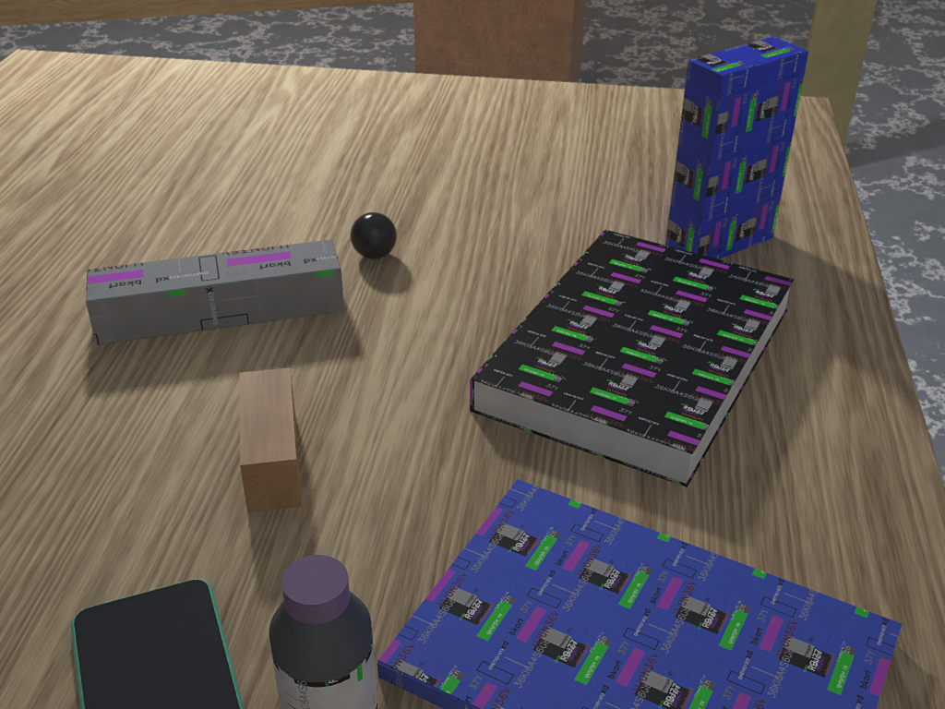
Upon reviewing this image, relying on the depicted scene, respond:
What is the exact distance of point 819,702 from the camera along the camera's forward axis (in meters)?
0.558

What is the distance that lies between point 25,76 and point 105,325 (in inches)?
22.05

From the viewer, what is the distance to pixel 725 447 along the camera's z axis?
0.736m

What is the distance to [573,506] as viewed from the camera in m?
0.671

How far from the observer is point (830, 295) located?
0.885 metres

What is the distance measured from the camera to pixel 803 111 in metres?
1.173

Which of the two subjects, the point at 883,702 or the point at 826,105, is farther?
the point at 826,105

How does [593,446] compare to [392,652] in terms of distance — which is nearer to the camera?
[392,652]

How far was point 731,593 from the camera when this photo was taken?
2.022ft

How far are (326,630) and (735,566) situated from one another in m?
0.254

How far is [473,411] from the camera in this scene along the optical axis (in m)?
0.763

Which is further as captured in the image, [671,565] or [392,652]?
[671,565]

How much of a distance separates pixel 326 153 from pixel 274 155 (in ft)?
0.164

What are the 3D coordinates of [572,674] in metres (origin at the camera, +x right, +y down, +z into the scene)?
(0.052, 0.165, 0.572)

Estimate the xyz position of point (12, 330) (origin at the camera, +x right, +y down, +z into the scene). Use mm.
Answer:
(-348, -18, 839)

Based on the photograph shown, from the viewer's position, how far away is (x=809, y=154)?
3.576 feet

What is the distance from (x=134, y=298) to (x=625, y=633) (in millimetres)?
437
